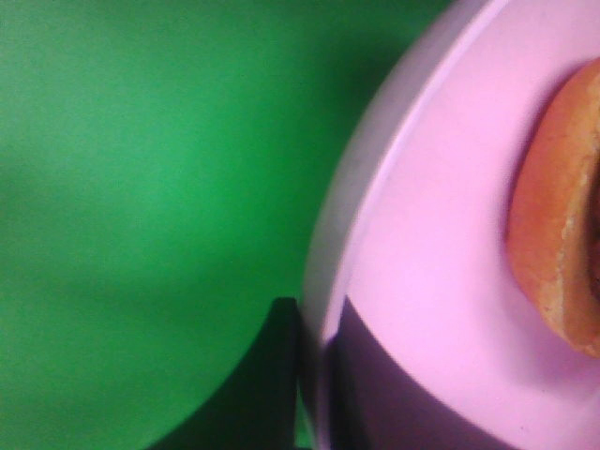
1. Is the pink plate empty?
No, something is on it
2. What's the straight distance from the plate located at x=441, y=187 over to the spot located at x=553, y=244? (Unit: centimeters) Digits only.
3.9
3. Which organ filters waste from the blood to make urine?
The kidney
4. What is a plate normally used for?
Holding or serving food
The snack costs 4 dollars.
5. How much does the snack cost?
The snack costs 4 dollars.
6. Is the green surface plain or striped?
Plain
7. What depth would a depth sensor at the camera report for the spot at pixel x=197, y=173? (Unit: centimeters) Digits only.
18.5
